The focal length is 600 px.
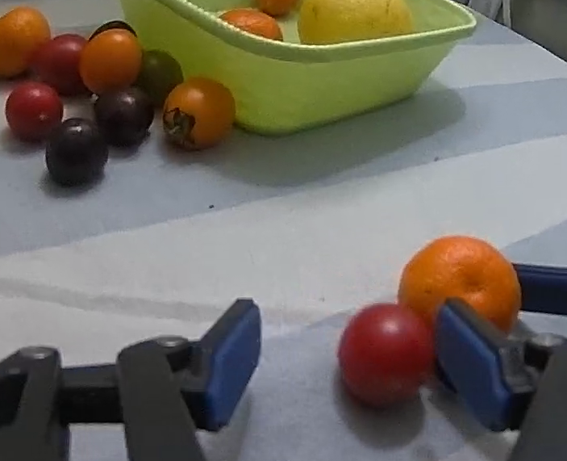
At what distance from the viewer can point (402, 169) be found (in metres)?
0.285

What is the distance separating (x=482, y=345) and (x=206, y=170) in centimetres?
16.8

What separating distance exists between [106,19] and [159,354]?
317 mm

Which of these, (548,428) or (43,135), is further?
(43,135)

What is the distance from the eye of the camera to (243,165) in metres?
0.264

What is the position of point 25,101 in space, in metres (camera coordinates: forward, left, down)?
(0.234, 0.110, -0.052)

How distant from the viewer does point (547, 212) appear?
11.01 inches

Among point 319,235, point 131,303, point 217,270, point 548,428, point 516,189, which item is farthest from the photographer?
point 516,189

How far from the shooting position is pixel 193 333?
187mm

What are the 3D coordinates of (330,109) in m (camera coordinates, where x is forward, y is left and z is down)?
(0.293, -0.023, -0.060)

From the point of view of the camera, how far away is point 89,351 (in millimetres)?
173

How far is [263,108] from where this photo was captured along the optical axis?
0.885ft

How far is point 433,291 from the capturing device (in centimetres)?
17.6

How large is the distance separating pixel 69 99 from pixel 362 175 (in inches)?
5.76

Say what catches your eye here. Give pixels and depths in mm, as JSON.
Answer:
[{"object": "glossy red fruit", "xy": [384, 353], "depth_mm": 161}]

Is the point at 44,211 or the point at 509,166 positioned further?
the point at 509,166

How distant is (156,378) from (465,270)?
4.38 inches

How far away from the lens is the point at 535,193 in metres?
0.291
